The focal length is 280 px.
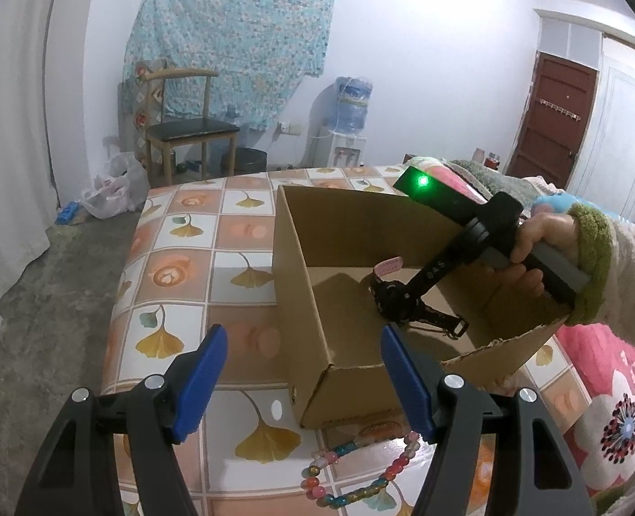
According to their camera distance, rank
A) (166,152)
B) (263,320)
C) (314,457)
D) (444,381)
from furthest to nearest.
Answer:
1. (166,152)
2. (263,320)
3. (314,457)
4. (444,381)

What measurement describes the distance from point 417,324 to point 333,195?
181 mm

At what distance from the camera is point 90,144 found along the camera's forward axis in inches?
37.66

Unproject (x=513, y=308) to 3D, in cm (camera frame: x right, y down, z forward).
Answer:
(24.9, 6.3, 28.0)

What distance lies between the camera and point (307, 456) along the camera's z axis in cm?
17.4

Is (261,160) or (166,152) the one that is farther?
(261,160)

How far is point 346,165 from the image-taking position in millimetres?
1830

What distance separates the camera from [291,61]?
4.774ft

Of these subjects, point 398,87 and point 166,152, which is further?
point 398,87

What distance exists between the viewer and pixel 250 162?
142.4cm

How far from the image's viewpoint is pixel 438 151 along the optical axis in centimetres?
218.0

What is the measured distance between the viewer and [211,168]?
152.1 centimetres

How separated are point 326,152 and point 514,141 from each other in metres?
2.340

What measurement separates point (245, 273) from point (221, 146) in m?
1.430

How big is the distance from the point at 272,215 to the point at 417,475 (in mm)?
417

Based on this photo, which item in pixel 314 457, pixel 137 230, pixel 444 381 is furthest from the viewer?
pixel 137 230

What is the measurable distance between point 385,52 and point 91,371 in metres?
2.366

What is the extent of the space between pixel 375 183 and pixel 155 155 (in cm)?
130.8

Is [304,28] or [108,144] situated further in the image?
[304,28]

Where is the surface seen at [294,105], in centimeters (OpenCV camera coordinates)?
(-14.9, -103.9, 166.6)

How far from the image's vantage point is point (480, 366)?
17.8cm

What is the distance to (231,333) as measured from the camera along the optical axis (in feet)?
0.837

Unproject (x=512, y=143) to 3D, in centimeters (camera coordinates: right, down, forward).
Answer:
(222.2, -128.7, 233.2)
